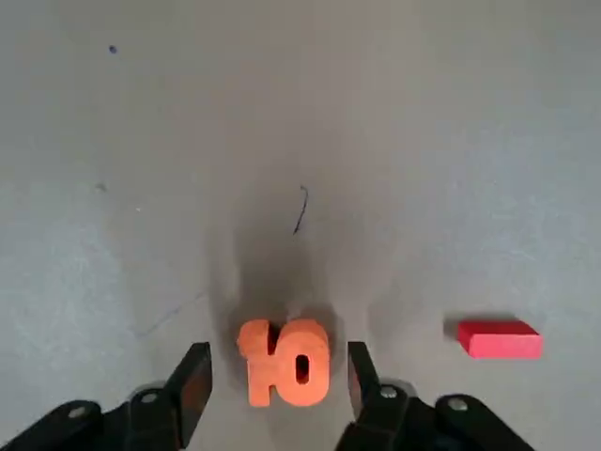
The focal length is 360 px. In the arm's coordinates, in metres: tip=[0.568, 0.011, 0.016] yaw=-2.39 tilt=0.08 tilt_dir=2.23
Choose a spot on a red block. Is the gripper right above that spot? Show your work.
Red block: pixel (485, 338)
Spot straight below the gripper: (281, 354)
Gap right in the picture ≈ 0.088 m
Gap up in the picture ≈ 0.005 m
Picture right, in the arm's axes = (cos(yaw), sin(yaw)) = (cos(-2.39), sin(-2.39)) = (-0.731, -0.683)
Picture up, in the arm's axes = (-sin(yaw), cos(yaw)) = (0.683, -0.731)
Move = gap right * picture right + gap up * picture up = 0.088 * (-0.731, -0.683) + 0.005 * (0.683, -0.731) = (-0.061, -0.064) m
Goal = tip + move = (0.568, 0.011) + (-0.061, -0.064) = (0.507, -0.053) m
Distance to move = sqrt((-0.061)^2 + (-0.064)^2) = 0.088 m
Lined up (within 0.02 m)? 0.088 >= 0.02, so no
